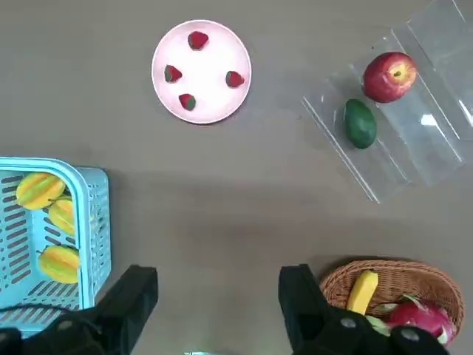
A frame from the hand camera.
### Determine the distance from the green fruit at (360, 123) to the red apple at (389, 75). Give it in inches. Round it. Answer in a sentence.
Going straight from the green fruit at (360, 123) to the red apple at (389, 75) covers 4 in.

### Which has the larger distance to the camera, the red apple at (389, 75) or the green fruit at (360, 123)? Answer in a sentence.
Out of the red apple at (389, 75) and the green fruit at (360, 123), the one further from the camera is the green fruit.

